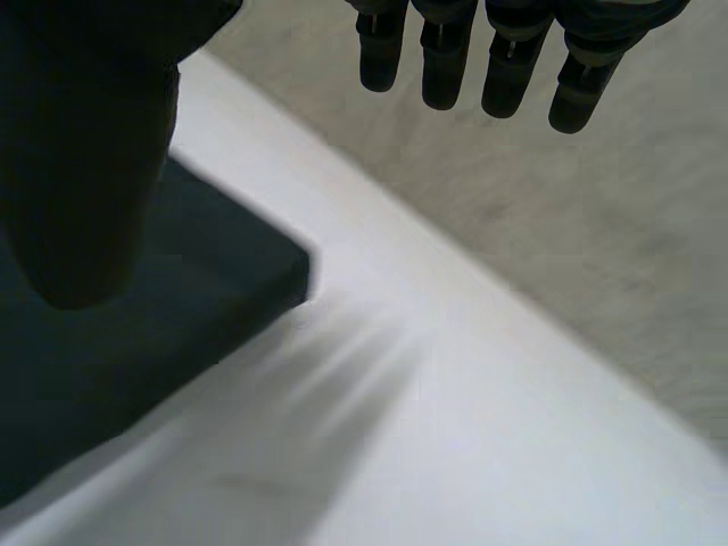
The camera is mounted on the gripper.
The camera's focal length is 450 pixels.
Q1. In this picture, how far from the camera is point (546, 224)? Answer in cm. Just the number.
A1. 60

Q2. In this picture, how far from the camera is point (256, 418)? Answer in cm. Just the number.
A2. 24

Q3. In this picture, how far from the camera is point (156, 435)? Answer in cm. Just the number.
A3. 20

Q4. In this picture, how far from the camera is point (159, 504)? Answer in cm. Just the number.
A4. 18

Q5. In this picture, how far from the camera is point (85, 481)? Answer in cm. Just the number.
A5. 17

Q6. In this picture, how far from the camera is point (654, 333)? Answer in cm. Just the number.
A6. 58

